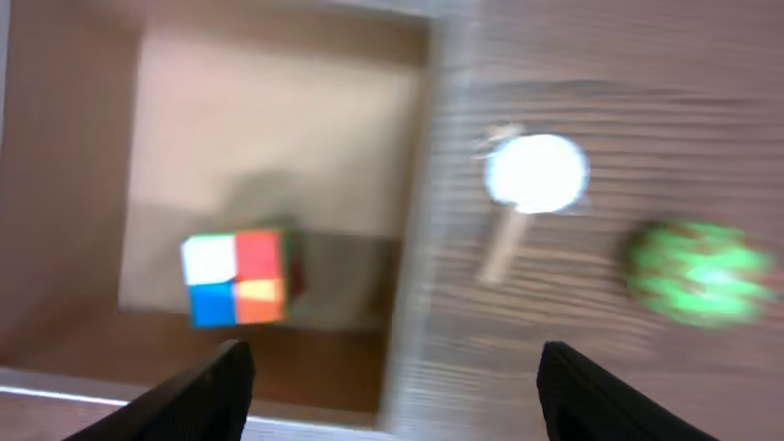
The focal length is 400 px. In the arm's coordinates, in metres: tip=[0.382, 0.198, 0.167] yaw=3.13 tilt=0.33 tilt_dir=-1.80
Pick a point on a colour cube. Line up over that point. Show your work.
Colour cube: at (240, 265)
Going straight down, the gripper lands at: (370, 243)
Offset right in the picture ≈ -0.071 m
Offset up in the picture ≈ -0.004 m
Picture right, in the arm's axes = (cos(yaw), sin(yaw)) = (cos(3.13), sin(3.13)) = (-1.000, 0.012)
Picture up, in the arm's axes = (-sin(yaw), cos(yaw)) = (-0.012, -1.000)
Move = offset right × picture right + offset up × picture up = -0.071 × (-1.000, 0.012) + (-0.004) × (-0.012, -1.000) = (0.071, 0.003) m
New position = tip + move = (0.382, 0.198) + (0.071, 0.003) = (0.453, 0.201) m
Distance to move = √(0.071² + 0.003²) = 0.071 m
Lined up before the move (within 0.02 m)? 0.071 ≥ 0.02, so no
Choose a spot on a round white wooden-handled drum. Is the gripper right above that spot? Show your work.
Round white wooden-handled drum: at (537, 164)
Going straight down, the gripper lands at: (370, 243)
Offset right in the picture ≈ 0.107 m
Offset up in the picture ≈ 0.053 m
Picture right, in the arm's axes = (cos(yaw), sin(yaw)) = (cos(3.13), sin(3.13)) = (-1.000, 0.012)
Picture up, in the arm's axes = (-sin(yaw), cos(yaw)) = (-0.012, -1.000)
Move = offset right × picture right + offset up × picture up = 0.107 × (-1.000, 0.012) + 0.053 × (-0.012, -1.000) = (-0.108, -0.052) m
New position = tip + move = (0.382, 0.198) + (-0.108, -0.052) = (0.274, 0.146) m
Distance to move = √((-0.108)² + (-0.052)²) = 0.120 m
Lined up (within 0.02 m)? 0.120 ≥ 0.02, so no
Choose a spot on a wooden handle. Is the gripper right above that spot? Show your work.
Wooden handle: at (516, 221)
Going straight down, the gripper lands at: (370, 243)
Offset right in the picture ≈ 0.096 m
Offset up in the picture ≈ 0.017 m
Picture right, in the arm's axes = (cos(yaw), sin(yaw)) = (cos(3.13), sin(3.13)) = (-1.000, 0.012)
Picture up, in the arm's axes = (-sin(yaw), cos(yaw)) = (-0.012, -1.000)
Move = offset right × picture right + offset up × picture up = 0.096 × (-1.000, 0.012) + 0.017 × (-0.012, -1.000) = (-0.096, -0.016) m
New position = tip + move = (0.382, 0.198) + (-0.096, -0.016) = (0.286, 0.182) m
Distance to move = √((-0.096)² + (-0.016)²) = 0.097 m
Lined up (within 0.02 m)? 0.097 ≥ 0.02, so no
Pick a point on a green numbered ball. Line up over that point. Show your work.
Green numbered ball: at (698, 268)
Going straight down, the gripper lands at: (370, 243)
Offset right in the picture ≈ 0.184 m
Offset up in the picture ≈ -0.005 m
Picture right, in the arm's axes = (cos(yaw), sin(yaw)) = (cos(3.13), sin(3.13)) = (-1.000, 0.012)
Picture up, in the arm's axes = (-sin(yaw), cos(yaw)) = (-0.012, -1.000)
Move = offset right × picture right + offset up × picture up = 0.184 × (-1.000, 0.012) + (-0.005) × (-0.012, -1.000) = (-0.184, 0.007) m
New position = tip + move = (0.382, 0.198) + (-0.184, 0.007) = (0.198, 0.205) m
Distance to move = √((-0.184)² + 0.007²) = 0.184 m
Lined up before the move (within 0.02 m)? 0.184 ≥ 0.02, so no
